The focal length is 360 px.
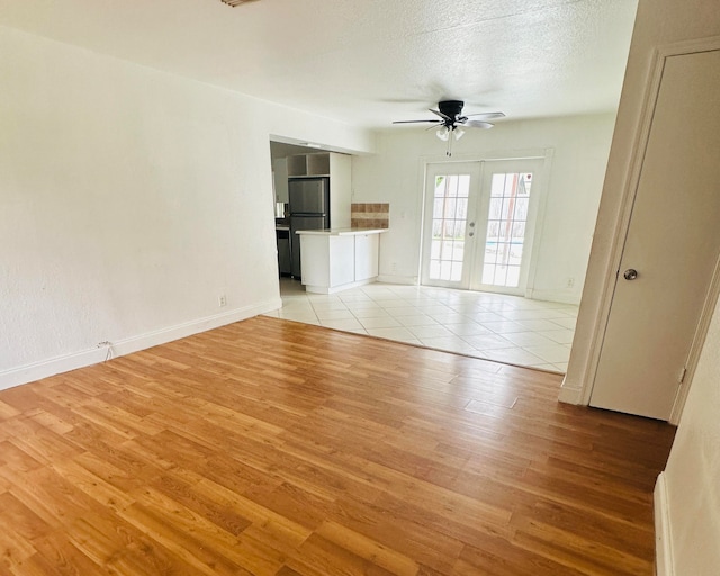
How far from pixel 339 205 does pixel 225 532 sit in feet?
16.8

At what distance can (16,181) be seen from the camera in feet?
7.82

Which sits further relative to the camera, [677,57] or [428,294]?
[428,294]

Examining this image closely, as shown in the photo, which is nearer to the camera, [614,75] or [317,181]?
[614,75]

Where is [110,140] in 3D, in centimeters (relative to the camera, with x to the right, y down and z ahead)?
(-192, -114, 280)

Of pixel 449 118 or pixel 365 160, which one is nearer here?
pixel 449 118

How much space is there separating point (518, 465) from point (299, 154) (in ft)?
18.2

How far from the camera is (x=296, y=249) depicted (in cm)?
621

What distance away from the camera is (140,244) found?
3.08 meters

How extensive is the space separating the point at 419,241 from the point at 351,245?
112cm

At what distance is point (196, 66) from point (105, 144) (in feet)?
3.08

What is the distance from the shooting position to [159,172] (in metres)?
3.13

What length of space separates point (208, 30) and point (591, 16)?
2.27 meters

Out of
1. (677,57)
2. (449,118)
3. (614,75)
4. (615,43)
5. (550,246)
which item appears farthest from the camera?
(550,246)

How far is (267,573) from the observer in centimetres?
126

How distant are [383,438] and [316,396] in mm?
611

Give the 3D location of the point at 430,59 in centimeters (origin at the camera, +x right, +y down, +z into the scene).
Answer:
(52, -168, 266)

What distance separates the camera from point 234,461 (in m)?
1.81

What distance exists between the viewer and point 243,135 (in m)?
3.75

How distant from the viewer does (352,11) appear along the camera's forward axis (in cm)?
203

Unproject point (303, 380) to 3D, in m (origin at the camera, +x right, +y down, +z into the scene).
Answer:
(-0.42, 0.68, 2.66)

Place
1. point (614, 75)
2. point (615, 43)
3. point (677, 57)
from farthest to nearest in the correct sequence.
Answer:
point (614, 75) → point (615, 43) → point (677, 57)

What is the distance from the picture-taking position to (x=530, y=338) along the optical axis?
140 inches
